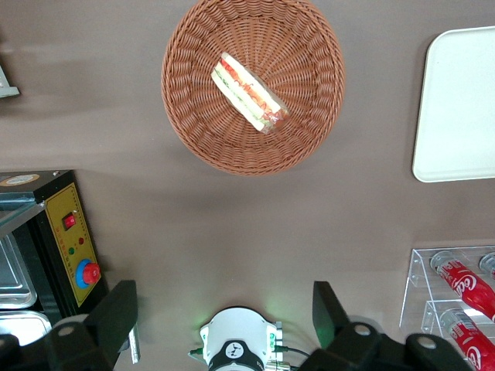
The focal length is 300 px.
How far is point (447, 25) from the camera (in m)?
0.488
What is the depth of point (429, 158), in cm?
57.3
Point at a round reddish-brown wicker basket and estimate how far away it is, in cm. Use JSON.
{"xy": [192, 115], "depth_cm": 53.4}
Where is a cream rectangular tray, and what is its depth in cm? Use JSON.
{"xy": [456, 109], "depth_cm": 53.7}
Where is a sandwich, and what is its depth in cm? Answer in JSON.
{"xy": [249, 93], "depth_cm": 44.1}
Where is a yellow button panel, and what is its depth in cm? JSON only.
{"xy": [66, 240], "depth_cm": 55.6}
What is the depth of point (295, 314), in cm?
72.9
